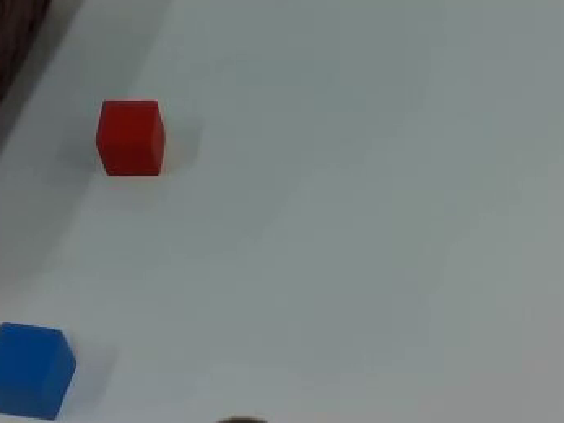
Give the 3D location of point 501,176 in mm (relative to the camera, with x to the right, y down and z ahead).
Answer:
(116, -19, 522)

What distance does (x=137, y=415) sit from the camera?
1.455 feet

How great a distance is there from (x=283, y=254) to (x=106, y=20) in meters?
0.220

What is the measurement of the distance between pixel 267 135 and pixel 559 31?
19.2cm

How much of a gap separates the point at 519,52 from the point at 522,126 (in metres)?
0.061

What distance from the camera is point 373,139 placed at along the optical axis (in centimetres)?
54.6

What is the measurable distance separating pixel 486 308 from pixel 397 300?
0.139 feet

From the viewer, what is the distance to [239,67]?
1.936ft

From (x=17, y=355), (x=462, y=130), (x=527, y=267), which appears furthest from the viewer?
(x=462, y=130)

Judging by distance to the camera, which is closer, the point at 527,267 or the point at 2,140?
the point at 527,267

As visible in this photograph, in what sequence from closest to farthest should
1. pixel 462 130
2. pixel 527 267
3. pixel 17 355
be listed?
pixel 17 355, pixel 527 267, pixel 462 130

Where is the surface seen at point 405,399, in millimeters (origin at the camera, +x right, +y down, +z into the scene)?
(55, 84, 440)

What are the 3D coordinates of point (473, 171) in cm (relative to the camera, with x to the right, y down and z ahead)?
(10.2, -2.1, 52.5)

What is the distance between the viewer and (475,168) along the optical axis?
1.729 feet

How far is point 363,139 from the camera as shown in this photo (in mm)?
546

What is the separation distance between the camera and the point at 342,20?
61.3cm

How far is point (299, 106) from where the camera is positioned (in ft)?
1.857

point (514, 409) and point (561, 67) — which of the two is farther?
point (561, 67)

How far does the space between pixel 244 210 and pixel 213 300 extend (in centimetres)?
5.8

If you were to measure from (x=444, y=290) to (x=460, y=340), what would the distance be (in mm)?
29

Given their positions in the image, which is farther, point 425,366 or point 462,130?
point 462,130

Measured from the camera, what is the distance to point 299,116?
56.0 cm

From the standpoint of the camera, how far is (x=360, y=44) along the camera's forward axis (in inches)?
23.51
